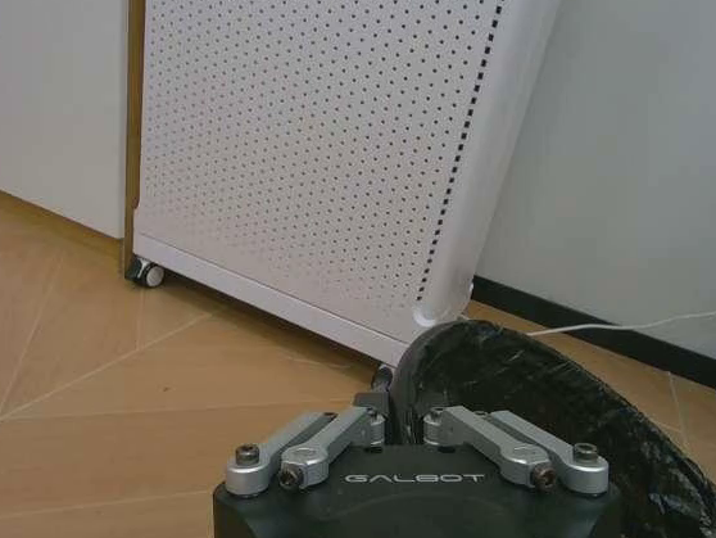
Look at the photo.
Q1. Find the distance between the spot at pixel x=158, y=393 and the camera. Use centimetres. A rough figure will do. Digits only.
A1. 67

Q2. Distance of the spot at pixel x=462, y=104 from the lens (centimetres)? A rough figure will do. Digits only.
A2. 60

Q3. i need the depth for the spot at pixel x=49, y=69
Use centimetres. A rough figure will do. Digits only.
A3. 87

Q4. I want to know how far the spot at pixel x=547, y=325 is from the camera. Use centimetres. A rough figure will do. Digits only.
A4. 111

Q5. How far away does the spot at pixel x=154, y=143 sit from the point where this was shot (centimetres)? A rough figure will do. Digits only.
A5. 83

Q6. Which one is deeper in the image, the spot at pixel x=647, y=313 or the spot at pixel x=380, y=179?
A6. spot at pixel x=647, y=313

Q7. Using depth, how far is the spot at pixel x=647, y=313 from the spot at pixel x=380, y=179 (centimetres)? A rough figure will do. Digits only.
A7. 71

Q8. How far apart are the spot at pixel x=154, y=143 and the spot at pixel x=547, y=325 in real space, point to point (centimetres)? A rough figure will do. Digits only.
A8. 87

